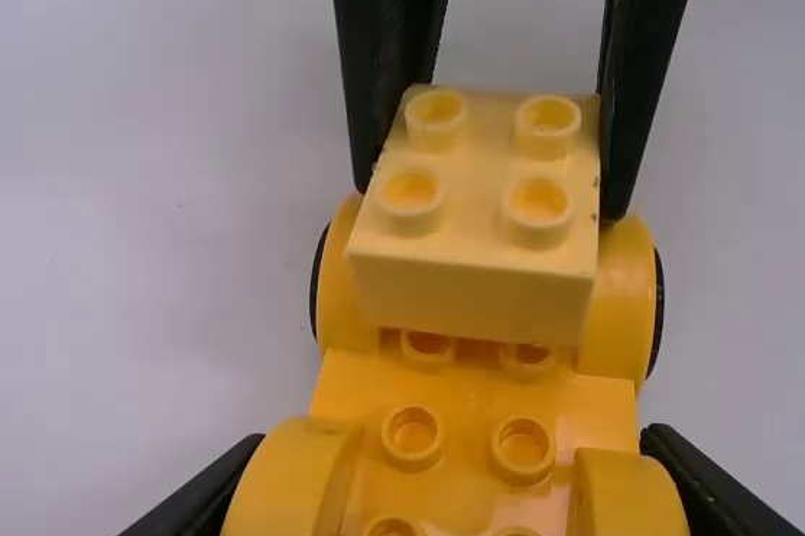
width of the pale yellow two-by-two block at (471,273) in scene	1.3 inches
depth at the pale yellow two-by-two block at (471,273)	2.9 inches
